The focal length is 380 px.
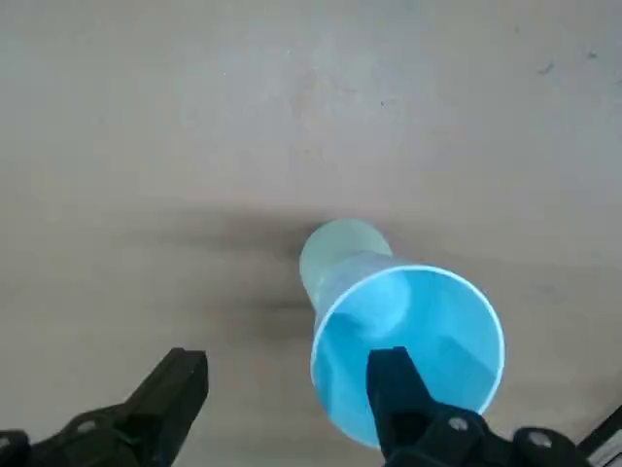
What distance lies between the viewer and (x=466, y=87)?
281 millimetres

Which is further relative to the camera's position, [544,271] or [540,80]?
[544,271]

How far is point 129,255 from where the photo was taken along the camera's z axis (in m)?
0.296

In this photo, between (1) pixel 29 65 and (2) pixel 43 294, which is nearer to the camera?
(1) pixel 29 65

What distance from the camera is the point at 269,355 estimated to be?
319 mm

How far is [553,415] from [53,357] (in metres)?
0.445

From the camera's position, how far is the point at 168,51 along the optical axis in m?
0.267

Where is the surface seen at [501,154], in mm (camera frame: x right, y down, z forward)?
(147, -65, 293)

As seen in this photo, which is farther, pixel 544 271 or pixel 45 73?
pixel 544 271

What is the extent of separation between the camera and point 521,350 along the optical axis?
0.329 m

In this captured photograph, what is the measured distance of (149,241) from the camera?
0.295m

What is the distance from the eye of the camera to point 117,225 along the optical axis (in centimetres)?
29.1

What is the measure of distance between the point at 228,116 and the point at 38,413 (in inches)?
11.85

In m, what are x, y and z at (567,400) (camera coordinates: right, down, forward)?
(0.232, 0.149, 0.342)

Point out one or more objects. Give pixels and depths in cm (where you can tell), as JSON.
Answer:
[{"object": "green cup", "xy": [334, 243], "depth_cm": 26.9}, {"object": "blue cup", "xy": [408, 331]}]

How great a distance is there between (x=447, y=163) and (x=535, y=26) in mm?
116

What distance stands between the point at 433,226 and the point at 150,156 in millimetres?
227

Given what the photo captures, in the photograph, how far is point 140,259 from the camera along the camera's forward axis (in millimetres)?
297
